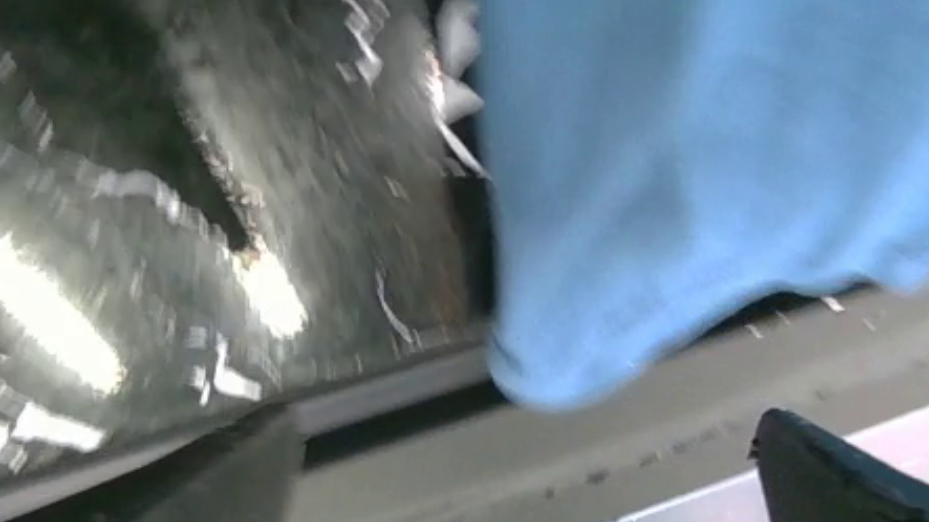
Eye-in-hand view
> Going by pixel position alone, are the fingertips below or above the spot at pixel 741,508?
above
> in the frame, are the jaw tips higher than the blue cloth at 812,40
no
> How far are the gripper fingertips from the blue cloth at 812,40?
7.9 cm
